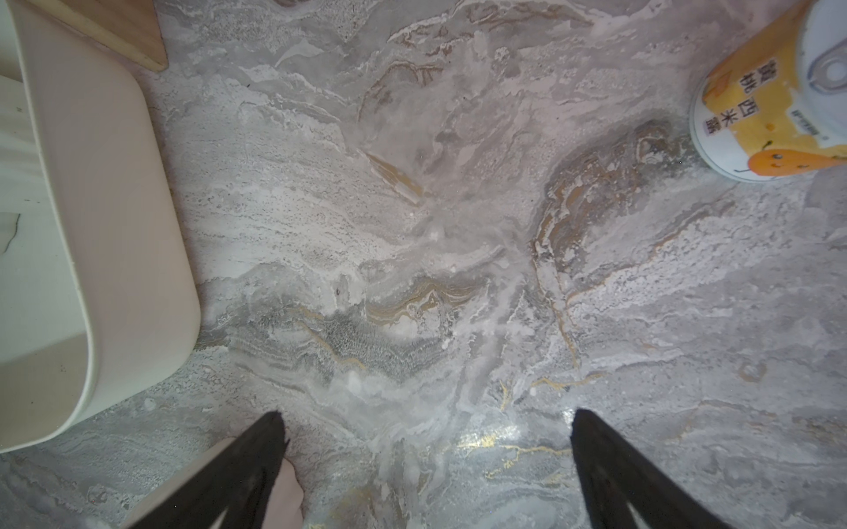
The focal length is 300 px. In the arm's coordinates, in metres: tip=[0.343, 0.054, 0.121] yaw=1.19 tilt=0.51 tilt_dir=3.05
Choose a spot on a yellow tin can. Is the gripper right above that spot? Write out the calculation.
Yellow tin can: pixel (769, 105)
Where the gripper would land: (450, 344)
Error right in the picture ≈ 0.147 m
Error up in the picture ≈ 0.119 m
Picture right, in the arm's axes = (cos(yaw), sin(yaw)) = (cos(1.19), sin(1.19)) = (0.372, 0.928)
Picture up, in the arm's axes = (-sin(yaw), cos(yaw)) = (-0.928, 0.372)
Move = error right · picture right + error up · picture up = 0.147 · (0.372, 0.928) + 0.119 · (-0.928, 0.372) = (-0.056, 0.181) m
New position = tip + move = (0.343, 0.054) + (-0.056, 0.181) = (0.287, 0.235) m
Distance to move = √((-0.056)² + 0.181²) = 0.189 m
Lined up (within 0.02 m)? 0.189 ≥ 0.02, so no
